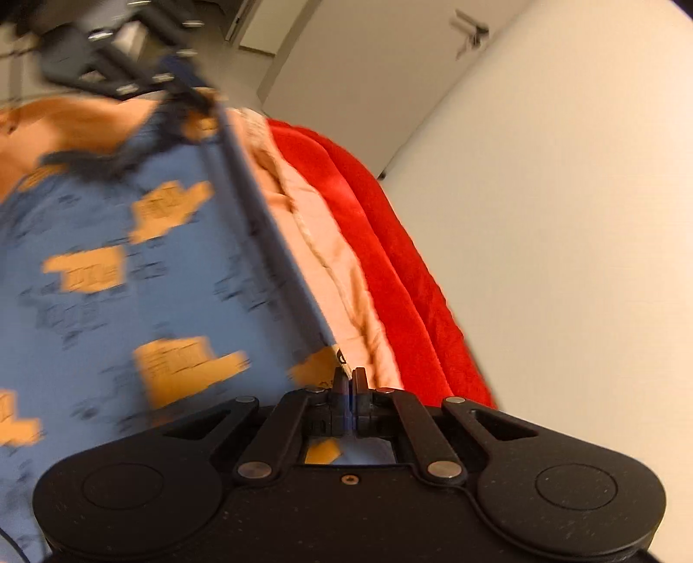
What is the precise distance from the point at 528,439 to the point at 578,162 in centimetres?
118.1

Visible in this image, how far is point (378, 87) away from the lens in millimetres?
1270

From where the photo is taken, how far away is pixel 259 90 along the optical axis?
1.637 meters

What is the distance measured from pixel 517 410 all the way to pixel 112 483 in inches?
52.82

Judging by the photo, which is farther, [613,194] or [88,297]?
[613,194]

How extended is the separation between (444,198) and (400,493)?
1.383 m

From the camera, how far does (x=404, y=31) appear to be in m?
1.067

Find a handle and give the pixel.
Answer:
(471, 30)

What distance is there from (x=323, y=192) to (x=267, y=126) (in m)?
0.141

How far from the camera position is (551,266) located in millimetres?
979

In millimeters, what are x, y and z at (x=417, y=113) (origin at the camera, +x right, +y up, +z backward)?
(288, 836, -1277)

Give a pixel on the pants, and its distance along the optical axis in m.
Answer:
(129, 259), 0.200 m

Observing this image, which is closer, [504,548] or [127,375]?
[504,548]

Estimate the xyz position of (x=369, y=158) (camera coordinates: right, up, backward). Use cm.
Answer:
(8.0, 69.4, -150.5)

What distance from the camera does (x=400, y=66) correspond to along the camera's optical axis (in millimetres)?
1170

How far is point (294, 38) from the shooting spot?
4.378ft

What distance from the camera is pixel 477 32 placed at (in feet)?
3.085

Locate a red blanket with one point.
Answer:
[390, 242]

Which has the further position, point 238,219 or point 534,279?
point 534,279

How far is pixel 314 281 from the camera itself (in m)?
0.302
